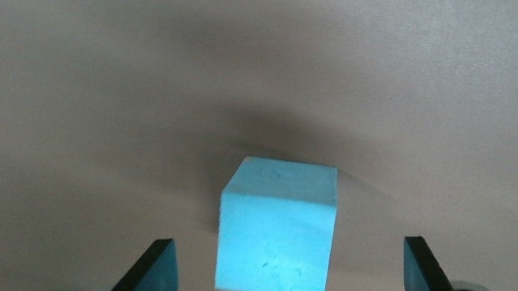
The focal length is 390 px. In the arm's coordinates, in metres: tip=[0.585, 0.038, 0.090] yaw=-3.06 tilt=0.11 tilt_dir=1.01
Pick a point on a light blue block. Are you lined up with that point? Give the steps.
Light blue block: pixel (277, 204)
Spot straight below the gripper: (300, 198)
Gap right in the image ≈ -0.012 m
Gap up in the image ≈ -0.001 m
Image right, in the arm's axes = (cos(yaw), sin(yaw)) = (cos(-3.06), sin(-3.06)) = (-0.997, -0.082)
Image up, in the arm's axes = (-sin(yaw), cos(yaw)) = (0.082, -0.997)
Move = gap right × image right + gap up × image up = -0.012 × (-0.997, -0.082) + (-0.001) × (0.082, -0.997) = (0.012, 0.002) m
Goal = tip + move = (0.585, 0.038) + (0.012, 0.002) = (0.597, 0.040) m
Length of the move = √(0.012² + 0.002²) = 0.012 m
Lined up (within 0.02 m)? 0.012 < 0.02, so yes
